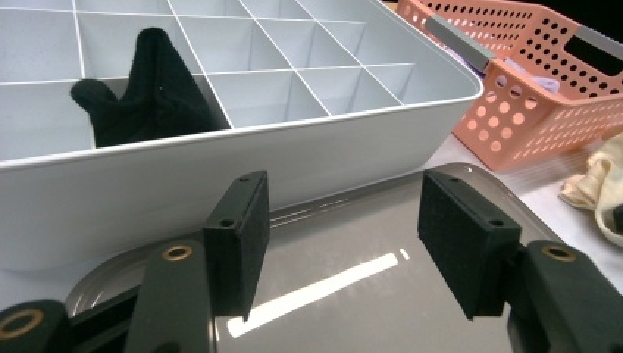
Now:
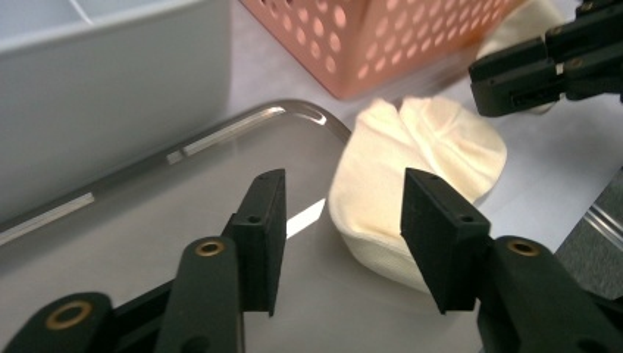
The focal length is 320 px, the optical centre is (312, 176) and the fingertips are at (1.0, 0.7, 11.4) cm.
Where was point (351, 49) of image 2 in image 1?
[521, 139]
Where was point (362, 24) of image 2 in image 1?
[537, 125]
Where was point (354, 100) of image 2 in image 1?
[502, 174]
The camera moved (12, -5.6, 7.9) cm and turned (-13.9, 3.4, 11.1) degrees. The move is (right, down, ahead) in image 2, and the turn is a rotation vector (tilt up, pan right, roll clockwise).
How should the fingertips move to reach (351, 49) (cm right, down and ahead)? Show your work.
Same point in image 1: (521, 139)
Lens distortion: small
With the camera's turn undone = (521, 139) rotated by (13.9, -3.4, -11.1) degrees = (490, 19)
Shift in x = 490 − 351 = 139 px
Pixels from centre = 490 − 312 = 178 px
Depth = (focal length × move right − pixels from centre × move ahead) ÷ shift = (320 × 12 − 178 × 7.9) ÷ 139 = (3840 − 1406.2) ÷ 139 = 2433.8 ÷ 139 = 17.5 cm
Right of the camera = (x − centre x) × depth ÷ focal length = (351 − 312) × 17.5 ÷ 320 = 2.1 cm
Down from the camera = (y − centre y) × depth ÷ focal length = (49 − 176) × 17.5 ÷ 320 = -6.9 cm
Offset = (right, down, depth) − fingertips = (2.1, -6.9, 17.5) − (1.0, 0.7, 11.4) = (1.1, -7.6, 6.1) cm
Is that point where the fingertips would close? no
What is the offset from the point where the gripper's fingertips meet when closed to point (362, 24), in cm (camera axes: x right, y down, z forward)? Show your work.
Same point in image 1: (537, 125)
Lens distortion: small
With the camera's turn undone = (537, 125) rotated by (13.9, -3.4, -11.1) degrees = (506, 1)
Shift in x = 506 − 362 = 144 px
Pixels from centre = 506 − 312 = 194 px
Depth = (focal length × move right − pixels from centre × move ahead) ÷ shift = (320 × 12 − 194 × 7.9) ÷ 144 = (3840 − 1532.6) ÷ 144 = 2307.4 ÷ 144 = 16.0 cm
Right of the camera = (x − centre x) × depth ÷ focal length = (362 − 312) × 16.0 ÷ 320 = 2.5 cm
Down from the camera = (y − centre y) × depth ÷ focal length = (24 − 176) × 16.0 ÷ 320 = -7.6 cm
Offset = (right, down, depth) − fingertips = (2.5, -7.6, 16.0) − (1.0, 0.7, 11.4) = (1.5, -8.3, 4.6) cm
Is that point where the fingertips would close? no
